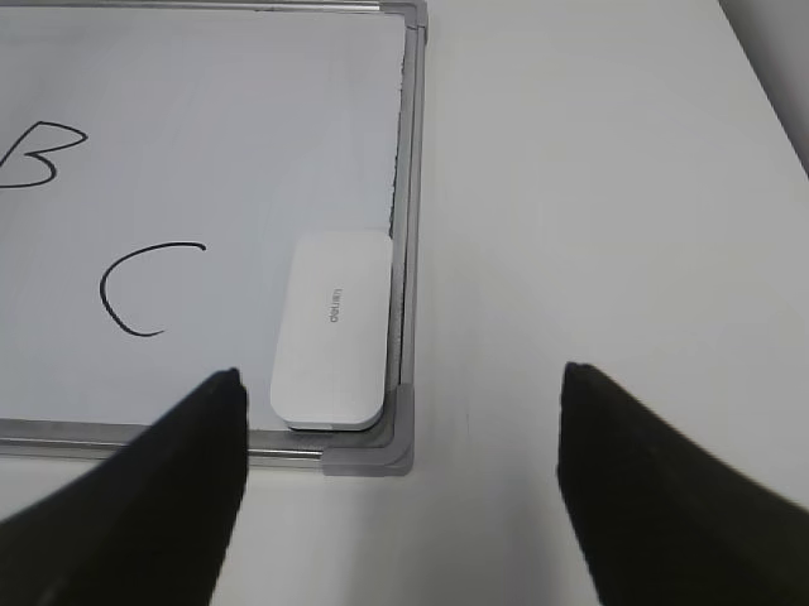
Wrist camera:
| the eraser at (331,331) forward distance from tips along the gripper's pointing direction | 22.9 centimetres |
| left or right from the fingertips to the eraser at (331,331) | left |
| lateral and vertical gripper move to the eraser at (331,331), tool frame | left: 3.8 centimetres / down: 11.0 centimetres |
